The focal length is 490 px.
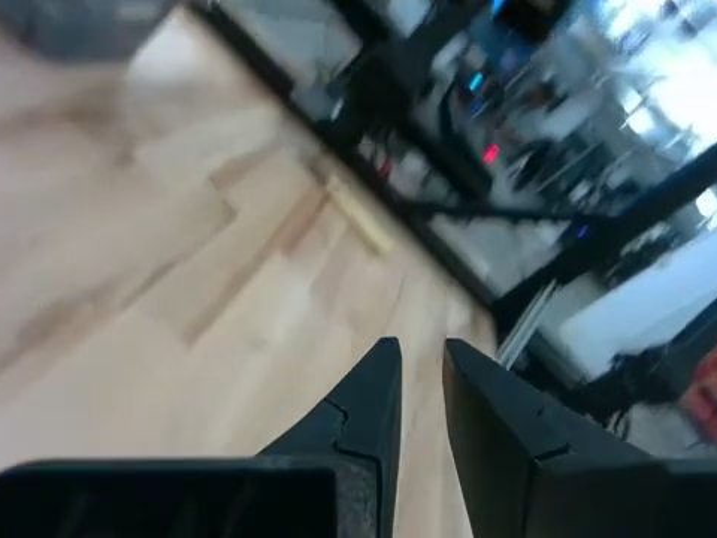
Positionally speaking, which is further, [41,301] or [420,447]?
[420,447]

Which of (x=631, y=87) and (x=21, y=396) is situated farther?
(x=631, y=87)

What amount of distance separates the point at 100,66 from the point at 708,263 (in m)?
4.62

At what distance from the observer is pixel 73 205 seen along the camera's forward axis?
301mm

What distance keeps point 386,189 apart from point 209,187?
335 mm

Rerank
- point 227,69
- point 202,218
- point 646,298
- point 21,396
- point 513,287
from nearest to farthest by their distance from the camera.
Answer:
point 21,396 → point 202,218 → point 227,69 → point 513,287 → point 646,298

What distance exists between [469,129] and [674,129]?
394.7 cm

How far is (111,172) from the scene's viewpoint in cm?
34.2

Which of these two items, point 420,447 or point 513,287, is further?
point 513,287

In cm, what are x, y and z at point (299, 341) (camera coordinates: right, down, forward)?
(-4.5, 5.6, 37.7)

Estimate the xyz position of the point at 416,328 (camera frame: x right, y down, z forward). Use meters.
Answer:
(0.065, 0.066, 0.542)

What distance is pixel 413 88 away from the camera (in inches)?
23.89

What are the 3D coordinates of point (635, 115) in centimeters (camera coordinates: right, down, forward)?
(245.8, -135.6, 416.5)

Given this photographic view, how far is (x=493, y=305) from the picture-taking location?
0.75m

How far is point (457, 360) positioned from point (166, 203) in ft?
1.06

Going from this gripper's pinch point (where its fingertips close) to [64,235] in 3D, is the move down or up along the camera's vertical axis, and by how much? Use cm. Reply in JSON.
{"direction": "up", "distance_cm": 3.9}

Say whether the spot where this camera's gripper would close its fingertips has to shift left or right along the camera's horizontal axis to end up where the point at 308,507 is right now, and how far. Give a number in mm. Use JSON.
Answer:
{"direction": "left", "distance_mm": 19}

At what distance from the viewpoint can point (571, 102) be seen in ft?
13.84

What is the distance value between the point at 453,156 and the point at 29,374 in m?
0.95

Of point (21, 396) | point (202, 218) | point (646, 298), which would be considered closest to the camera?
point (21, 396)

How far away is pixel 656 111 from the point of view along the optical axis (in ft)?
13.53

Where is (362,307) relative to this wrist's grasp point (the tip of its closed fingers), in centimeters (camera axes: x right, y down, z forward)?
(-1.0, 1.8, 37.4)

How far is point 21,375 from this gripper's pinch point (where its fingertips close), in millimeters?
201

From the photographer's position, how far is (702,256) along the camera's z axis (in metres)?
3.87

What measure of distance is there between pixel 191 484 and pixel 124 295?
280 mm

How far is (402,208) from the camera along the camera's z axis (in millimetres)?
712

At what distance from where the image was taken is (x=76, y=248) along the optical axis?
283 mm
